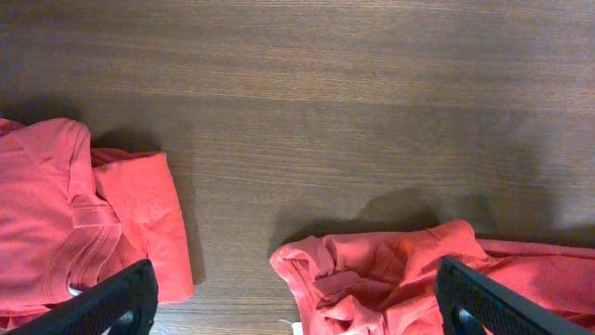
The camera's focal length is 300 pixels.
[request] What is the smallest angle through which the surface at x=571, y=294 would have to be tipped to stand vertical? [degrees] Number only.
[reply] 82
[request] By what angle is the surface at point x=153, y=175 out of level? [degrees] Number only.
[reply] 36
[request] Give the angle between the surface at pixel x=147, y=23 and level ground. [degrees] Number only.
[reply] 0
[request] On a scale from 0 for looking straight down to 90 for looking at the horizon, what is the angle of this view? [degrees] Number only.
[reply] 3
